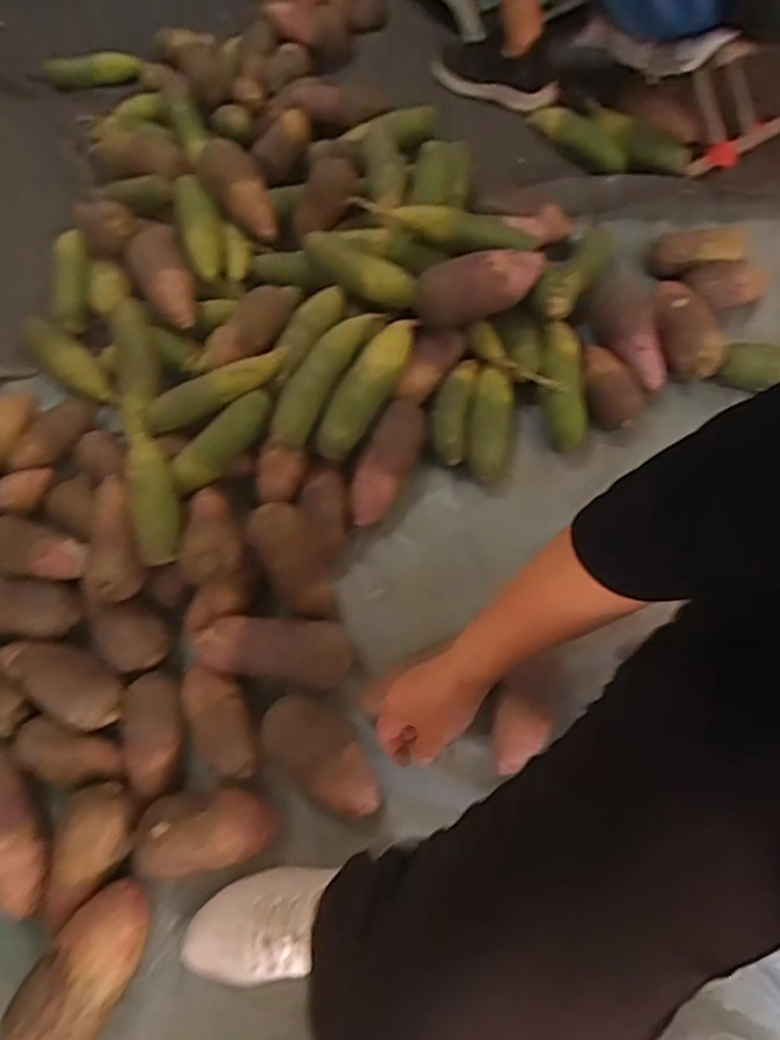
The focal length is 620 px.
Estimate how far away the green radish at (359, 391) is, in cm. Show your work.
Endpoints: (412, 320), (321, 457)
Real size ≈ 21.4 cm
Apparent size = sqrt((412 - 321)^2 + (457 - 320)^2) = 164 px
Depth = focal length * real size / apparent size = 620 * 21.4 / 164 = 80.9 cm
